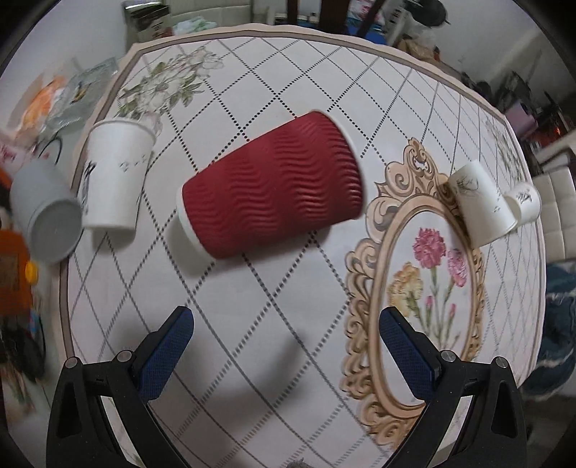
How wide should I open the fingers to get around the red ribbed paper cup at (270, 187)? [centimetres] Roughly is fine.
7

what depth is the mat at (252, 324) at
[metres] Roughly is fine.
0.17

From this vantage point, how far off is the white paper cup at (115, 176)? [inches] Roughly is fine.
5

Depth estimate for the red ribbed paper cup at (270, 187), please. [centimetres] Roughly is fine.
12

